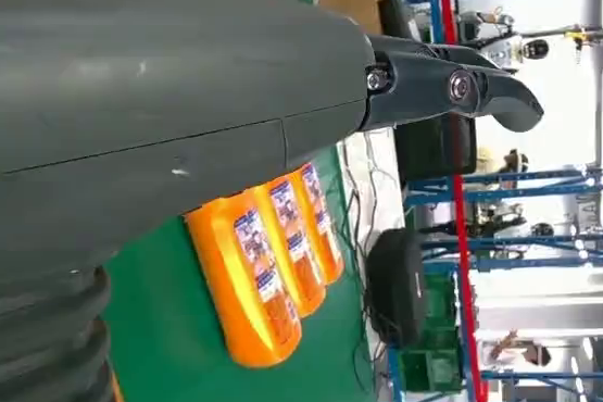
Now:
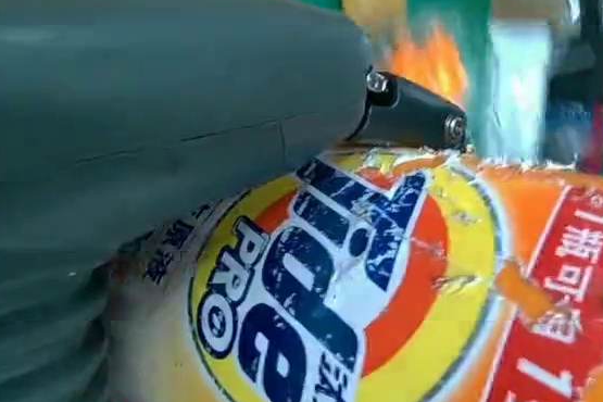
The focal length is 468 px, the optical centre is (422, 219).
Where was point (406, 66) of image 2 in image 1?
hidden
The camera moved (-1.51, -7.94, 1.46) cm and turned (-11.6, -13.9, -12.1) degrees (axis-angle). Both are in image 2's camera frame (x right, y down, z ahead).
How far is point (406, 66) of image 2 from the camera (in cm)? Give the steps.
Same point in image 1: hidden, so can't triangulate
Estimated depth ≈ 54.0 cm
